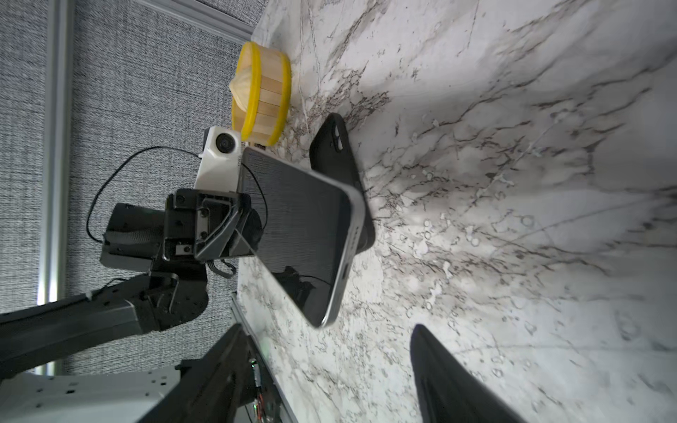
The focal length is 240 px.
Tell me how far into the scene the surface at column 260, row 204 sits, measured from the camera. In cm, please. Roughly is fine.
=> It's about 19 centimetres away.
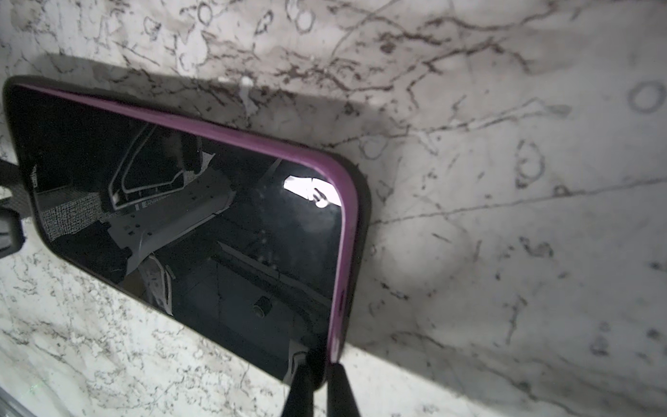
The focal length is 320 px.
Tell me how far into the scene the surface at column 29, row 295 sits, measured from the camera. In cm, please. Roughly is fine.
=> It's about 19 centimetres away.
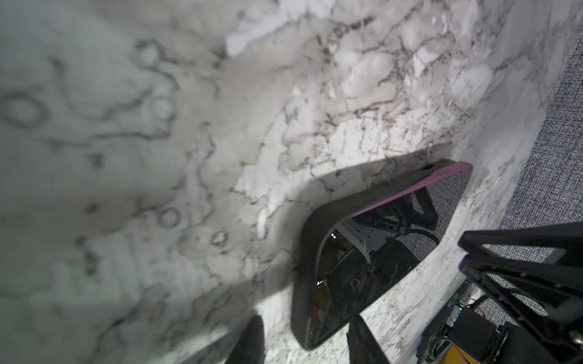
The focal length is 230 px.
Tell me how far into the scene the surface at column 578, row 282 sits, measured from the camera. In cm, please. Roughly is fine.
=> It's about 12 centimetres away.
